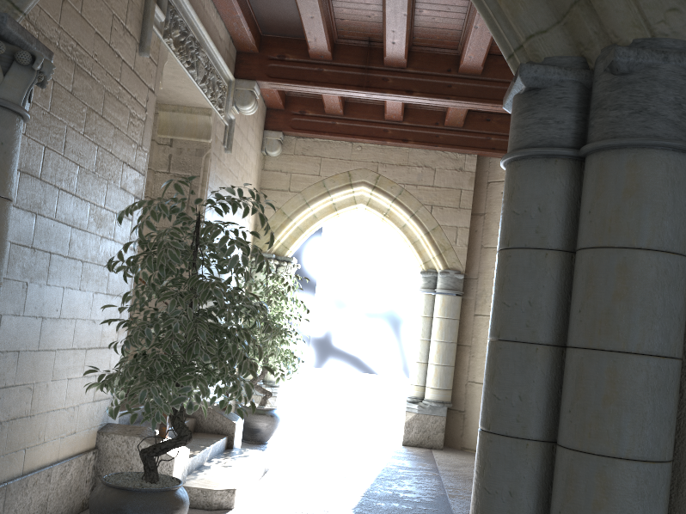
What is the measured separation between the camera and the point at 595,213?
1.75 m

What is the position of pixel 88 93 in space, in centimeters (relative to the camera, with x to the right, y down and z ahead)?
(-113, -72, 348)

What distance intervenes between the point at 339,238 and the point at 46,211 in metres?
6.44

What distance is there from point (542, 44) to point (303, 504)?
3.28 meters

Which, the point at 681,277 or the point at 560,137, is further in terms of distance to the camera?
the point at 560,137

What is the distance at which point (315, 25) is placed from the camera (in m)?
5.46

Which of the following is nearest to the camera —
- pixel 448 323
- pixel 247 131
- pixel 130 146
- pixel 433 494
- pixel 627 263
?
pixel 627 263

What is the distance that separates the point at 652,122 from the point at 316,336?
310 inches

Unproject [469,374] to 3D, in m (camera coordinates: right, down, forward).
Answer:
(1.27, 1.17, 7.52)

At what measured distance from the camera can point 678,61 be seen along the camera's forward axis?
5.60ft

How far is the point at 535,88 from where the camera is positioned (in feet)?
6.28

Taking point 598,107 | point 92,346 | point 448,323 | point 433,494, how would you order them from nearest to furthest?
point 598,107 < point 92,346 < point 433,494 < point 448,323

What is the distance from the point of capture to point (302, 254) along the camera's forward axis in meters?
9.50

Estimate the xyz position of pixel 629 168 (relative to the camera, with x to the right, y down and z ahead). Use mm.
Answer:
(642, -197, 1701)

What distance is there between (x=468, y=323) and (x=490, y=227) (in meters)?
0.99

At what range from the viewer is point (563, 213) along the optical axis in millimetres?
1850

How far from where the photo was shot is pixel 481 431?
190 centimetres

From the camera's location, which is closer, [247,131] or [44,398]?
[44,398]

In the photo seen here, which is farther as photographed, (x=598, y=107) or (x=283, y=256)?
(x=283, y=256)

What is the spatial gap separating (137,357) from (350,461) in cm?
328

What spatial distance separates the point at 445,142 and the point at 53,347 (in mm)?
4991

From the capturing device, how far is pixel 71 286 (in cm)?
347

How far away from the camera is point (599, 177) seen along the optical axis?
1.75 metres
